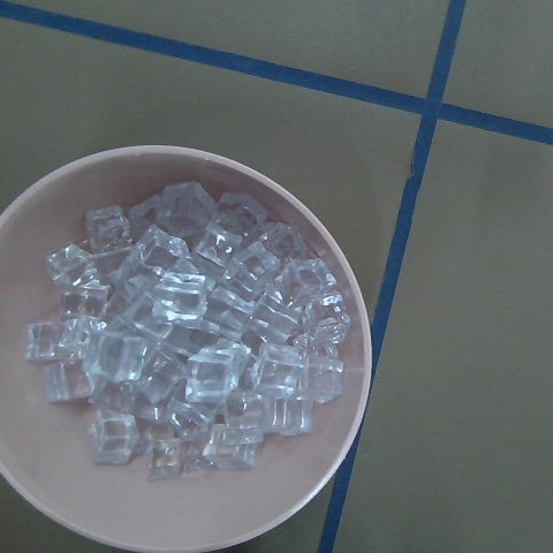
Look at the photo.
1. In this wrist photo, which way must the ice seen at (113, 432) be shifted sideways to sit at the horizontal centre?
right
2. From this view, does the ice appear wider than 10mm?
yep
